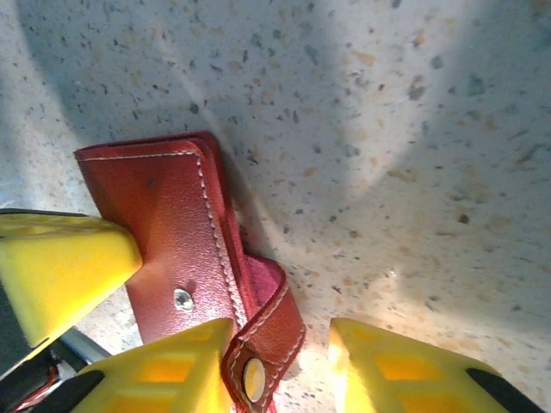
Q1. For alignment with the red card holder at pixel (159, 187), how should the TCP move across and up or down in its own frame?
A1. 3.6 centimeters left and 3.4 centimeters up

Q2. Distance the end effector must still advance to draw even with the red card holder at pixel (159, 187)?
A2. 2.5 centimeters

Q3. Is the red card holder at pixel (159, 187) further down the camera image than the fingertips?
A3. no

